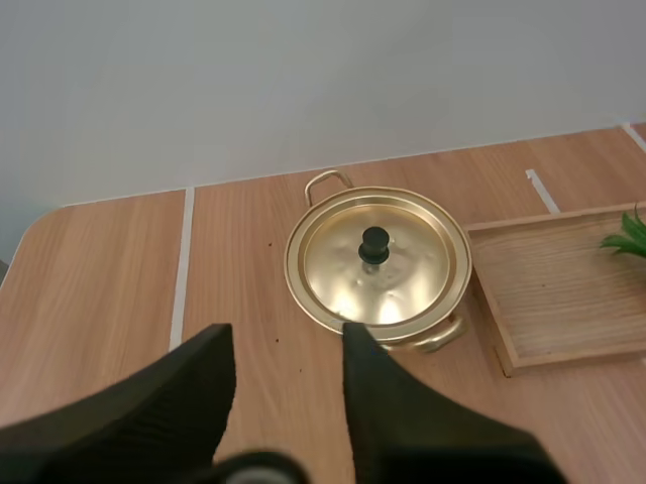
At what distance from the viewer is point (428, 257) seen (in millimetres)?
356

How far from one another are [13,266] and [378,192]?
0.446 m

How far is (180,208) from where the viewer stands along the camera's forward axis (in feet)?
1.670

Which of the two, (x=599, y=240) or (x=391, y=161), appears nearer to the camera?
(x=599, y=240)

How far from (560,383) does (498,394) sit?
58mm

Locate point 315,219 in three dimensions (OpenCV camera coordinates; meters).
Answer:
(-0.015, -0.022, 0.390)

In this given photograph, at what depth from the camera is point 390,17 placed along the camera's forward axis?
1.260 feet

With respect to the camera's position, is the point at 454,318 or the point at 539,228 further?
the point at 539,228

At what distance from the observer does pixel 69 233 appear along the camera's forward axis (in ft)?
1.626

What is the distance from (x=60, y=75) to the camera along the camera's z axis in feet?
1.266

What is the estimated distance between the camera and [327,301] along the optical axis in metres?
0.340

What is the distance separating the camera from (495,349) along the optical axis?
372 millimetres

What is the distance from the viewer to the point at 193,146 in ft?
1.569

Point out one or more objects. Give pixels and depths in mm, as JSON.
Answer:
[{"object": "counter", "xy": [102, 283], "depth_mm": 447}]

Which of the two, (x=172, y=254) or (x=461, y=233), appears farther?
(x=172, y=254)

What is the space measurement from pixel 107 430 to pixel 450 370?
1.147 feet

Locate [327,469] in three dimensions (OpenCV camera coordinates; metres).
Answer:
(-0.002, 0.190, 0.323)

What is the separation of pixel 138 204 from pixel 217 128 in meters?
0.158
